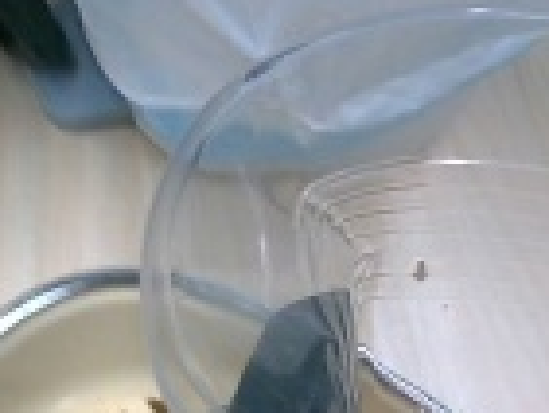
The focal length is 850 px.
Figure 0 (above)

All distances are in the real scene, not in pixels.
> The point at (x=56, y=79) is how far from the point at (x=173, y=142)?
5.8 centimeters
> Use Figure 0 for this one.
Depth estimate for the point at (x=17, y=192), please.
36.4 centimeters
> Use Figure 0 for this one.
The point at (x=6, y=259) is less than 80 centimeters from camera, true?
yes
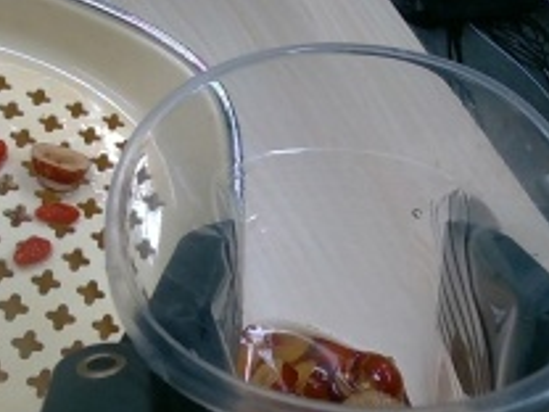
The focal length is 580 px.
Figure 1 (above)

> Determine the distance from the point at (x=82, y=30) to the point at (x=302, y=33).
28.7 centimeters
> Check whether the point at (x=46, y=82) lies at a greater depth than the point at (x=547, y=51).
no
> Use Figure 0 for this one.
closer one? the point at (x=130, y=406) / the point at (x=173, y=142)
the point at (x=130, y=406)
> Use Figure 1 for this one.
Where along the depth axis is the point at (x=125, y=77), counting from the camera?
20.4 centimeters
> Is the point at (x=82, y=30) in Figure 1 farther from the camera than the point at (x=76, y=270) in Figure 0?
no
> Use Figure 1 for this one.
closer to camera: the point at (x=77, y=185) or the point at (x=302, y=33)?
the point at (x=77, y=185)
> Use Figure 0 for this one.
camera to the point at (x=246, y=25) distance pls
28.8 centimeters
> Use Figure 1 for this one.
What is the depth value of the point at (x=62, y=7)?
19.1 centimeters
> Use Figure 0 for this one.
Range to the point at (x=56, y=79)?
38.8 centimeters
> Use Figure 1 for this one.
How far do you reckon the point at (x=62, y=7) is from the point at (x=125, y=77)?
3.0 centimeters
